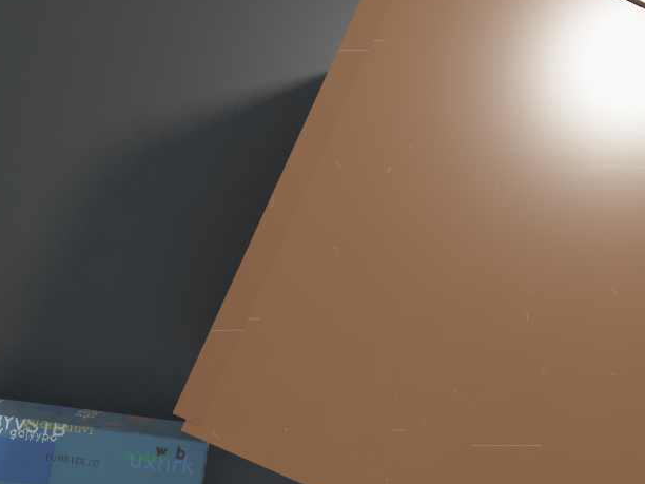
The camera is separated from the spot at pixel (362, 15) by 28 centimetres.
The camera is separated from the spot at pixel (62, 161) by 51 centimetres.
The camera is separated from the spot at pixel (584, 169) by 29 centimetres.
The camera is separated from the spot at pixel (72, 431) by 44 centimetres.
